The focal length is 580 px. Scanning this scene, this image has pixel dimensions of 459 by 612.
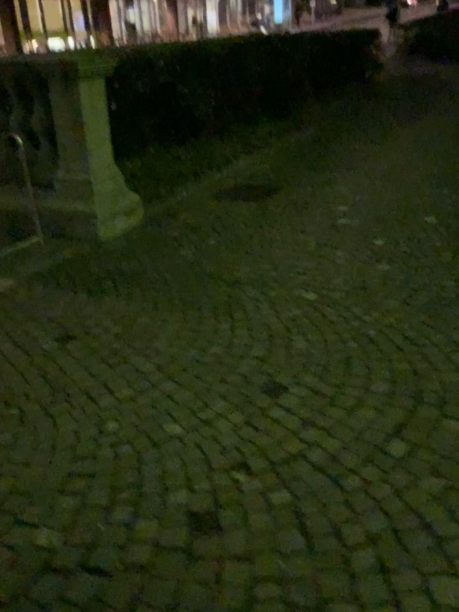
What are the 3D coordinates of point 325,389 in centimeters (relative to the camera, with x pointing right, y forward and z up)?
(45, 275, -39)

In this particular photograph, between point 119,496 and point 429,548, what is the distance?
3.57ft

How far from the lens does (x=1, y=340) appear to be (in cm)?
337

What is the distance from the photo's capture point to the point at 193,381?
286 cm

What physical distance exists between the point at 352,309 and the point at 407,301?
14.5 inches

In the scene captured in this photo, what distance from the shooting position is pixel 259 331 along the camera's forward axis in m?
3.34

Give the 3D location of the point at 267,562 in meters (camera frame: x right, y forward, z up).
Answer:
(0.12, 1.85, -0.81)

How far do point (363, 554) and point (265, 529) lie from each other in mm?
334

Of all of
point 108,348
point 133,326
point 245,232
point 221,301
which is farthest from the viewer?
point 245,232

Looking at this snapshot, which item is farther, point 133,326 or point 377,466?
point 133,326

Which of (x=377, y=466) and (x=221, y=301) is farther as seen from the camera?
(x=221, y=301)

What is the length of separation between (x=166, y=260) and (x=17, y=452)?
2.26 meters

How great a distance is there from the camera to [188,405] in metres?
2.65

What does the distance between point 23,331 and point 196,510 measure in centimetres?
190

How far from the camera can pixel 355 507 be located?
6.74ft

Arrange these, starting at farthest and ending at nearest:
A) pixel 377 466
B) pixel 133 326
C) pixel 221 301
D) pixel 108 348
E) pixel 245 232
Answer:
1. pixel 245 232
2. pixel 221 301
3. pixel 133 326
4. pixel 108 348
5. pixel 377 466

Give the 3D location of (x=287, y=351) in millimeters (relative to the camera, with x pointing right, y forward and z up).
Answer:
(308, 3121, -241)

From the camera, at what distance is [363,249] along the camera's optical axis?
14.1 ft

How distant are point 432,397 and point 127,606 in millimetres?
1597

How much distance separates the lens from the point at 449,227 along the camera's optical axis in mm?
4614

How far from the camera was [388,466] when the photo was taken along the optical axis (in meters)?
2.24

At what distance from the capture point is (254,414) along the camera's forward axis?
2.59 metres

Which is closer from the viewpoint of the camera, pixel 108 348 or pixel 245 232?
pixel 108 348
